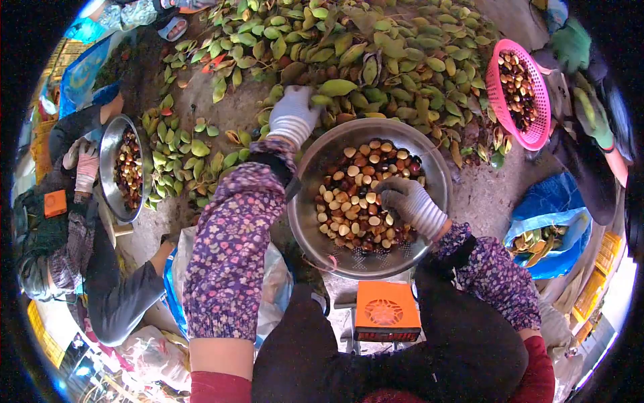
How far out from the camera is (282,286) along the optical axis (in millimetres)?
478

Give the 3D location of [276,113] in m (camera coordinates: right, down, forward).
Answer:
(-0.089, -0.170, 0.324)

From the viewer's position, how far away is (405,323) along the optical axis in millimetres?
221

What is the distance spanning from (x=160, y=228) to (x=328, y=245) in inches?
23.77

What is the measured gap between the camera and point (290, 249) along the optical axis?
52.7cm

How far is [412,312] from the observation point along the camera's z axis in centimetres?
24.0

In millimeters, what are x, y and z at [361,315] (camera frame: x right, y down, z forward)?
(44, 135, 243)

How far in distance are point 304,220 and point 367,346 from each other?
0.611 meters

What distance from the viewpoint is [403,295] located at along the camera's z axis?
27.5cm

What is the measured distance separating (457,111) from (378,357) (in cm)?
63.6

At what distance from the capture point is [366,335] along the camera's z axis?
21.6 cm

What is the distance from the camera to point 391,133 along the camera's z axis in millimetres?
405

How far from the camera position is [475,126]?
0.413 metres

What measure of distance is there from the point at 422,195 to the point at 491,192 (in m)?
0.389

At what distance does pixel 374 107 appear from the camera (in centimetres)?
39.7

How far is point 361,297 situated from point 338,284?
1.092ft

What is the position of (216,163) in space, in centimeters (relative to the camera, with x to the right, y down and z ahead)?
(-28.3, -12.1, 46.0)

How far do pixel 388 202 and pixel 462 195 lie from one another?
1.028ft
